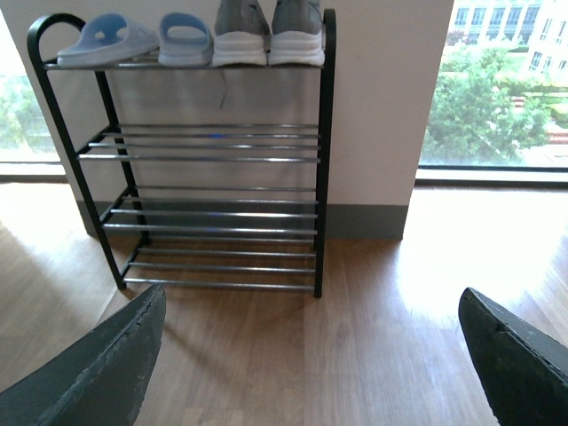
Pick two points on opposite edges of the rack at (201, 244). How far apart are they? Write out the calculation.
Physical size ≈ 49.6 cm
Edge pixels: (66, 153), (329, 153)
Size in pixels = 329 − 66 = 263 px
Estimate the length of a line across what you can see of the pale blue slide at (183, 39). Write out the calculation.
Physical size ≈ 8.1 cm
Edge pixels: (160, 39), (212, 39)
Size in pixels = 212 − 160 = 52 px
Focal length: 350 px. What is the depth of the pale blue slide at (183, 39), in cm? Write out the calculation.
Depth = focal length × physical size ÷ size in pixels = 350 × 8.1 ÷ 52 = 54.5 cm
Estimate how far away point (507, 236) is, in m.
1.016
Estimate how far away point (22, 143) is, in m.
1.354
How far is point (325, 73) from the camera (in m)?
0.545
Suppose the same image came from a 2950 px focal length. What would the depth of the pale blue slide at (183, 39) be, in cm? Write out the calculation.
Depth = focal length × physical size ÷ size in pixels = 2950 × 8.1 ÷ 52 = 459.5 cm
